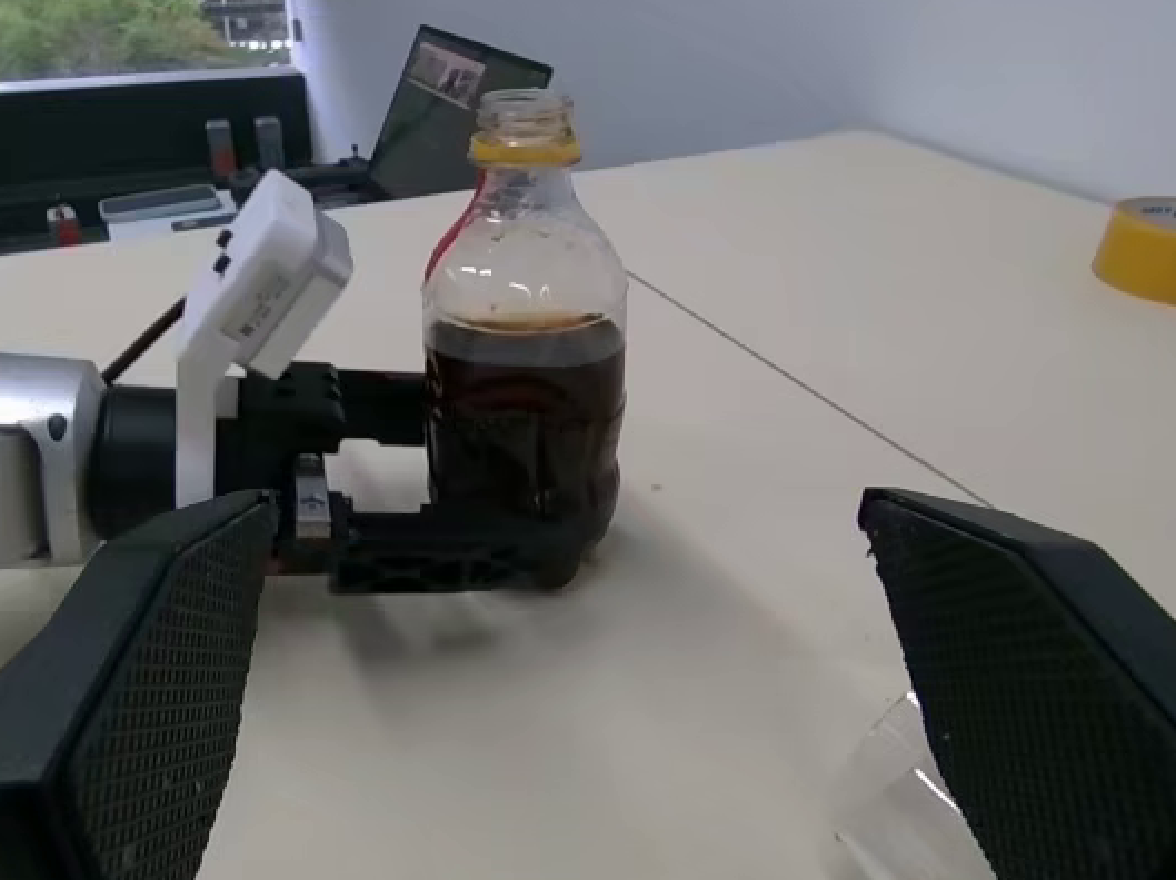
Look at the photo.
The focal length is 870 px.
How far is the drink at x=527, y=387 located from the bottle at x=523, y=287? Reply in plain English.
=> It comes to 0.029 m.
To grasp the drink at x=527, y=387, what opening width is needed? Reply in plain English.
=> About 0.061 m.
Find the distance between the bottle at x=523, y=287 and the camera. Reply in plain English.
=> I'd estimate 0.252 m.
Could you estimate how far the drink at x=527, y=387 is from the camera? Reply in plain English.
=> 0.257 m.
